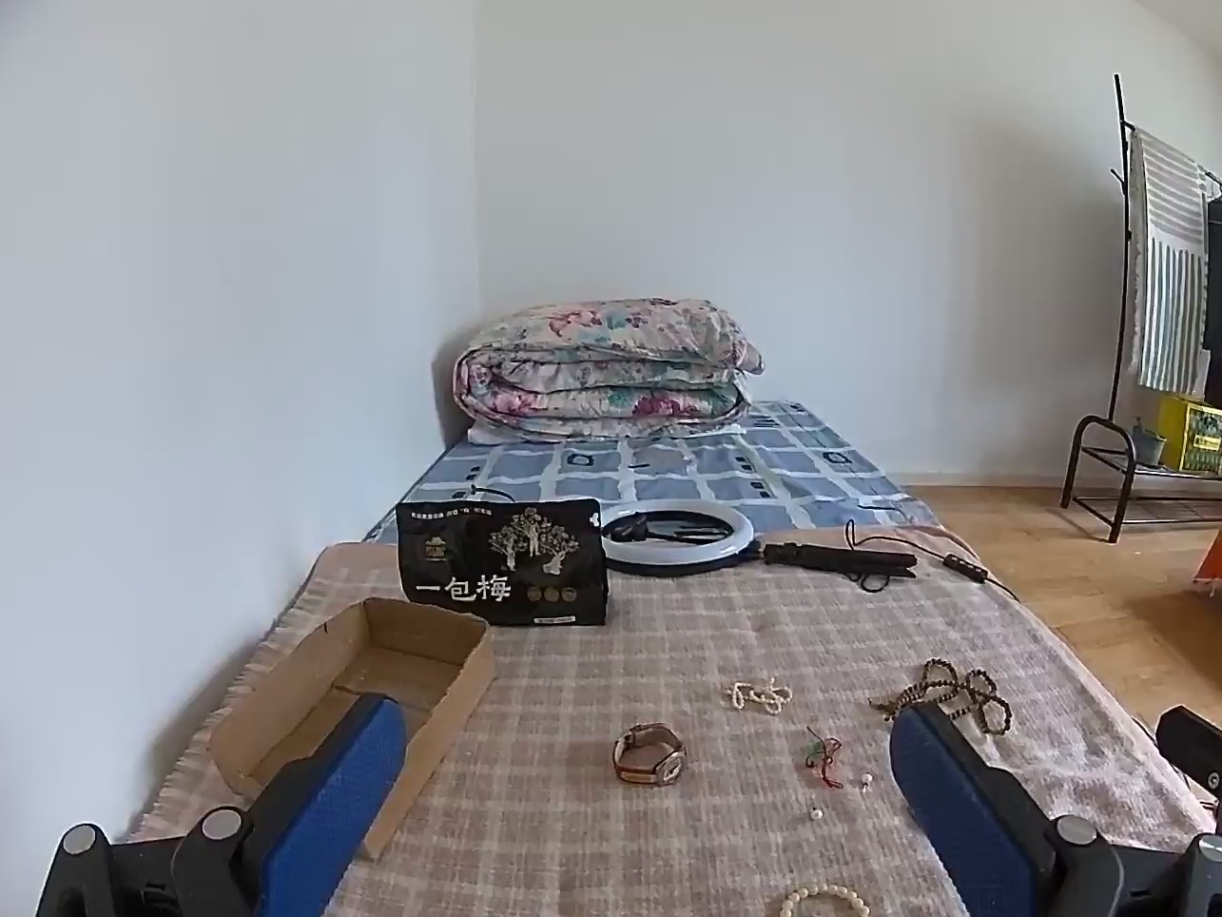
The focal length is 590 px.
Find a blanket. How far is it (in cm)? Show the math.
Location: (627, 365)
Opposite edges: (455, 372), (762, 365)
Apparent size = √((762 - 455)² + (372 - 365)²) = 307 px
Actual size ≈ 73.9 cm
Distance from the camera = focal length × actual size / apparent size = 590 × 73.9 / 307 = 142.0 cm
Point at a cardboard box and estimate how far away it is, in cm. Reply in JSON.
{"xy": [426, 657], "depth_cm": 58.0}
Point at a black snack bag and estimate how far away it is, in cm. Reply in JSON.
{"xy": [526, 563], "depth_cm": 63.7}
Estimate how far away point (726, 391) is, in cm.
140.4
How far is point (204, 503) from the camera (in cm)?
51.1
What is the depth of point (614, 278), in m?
1.698
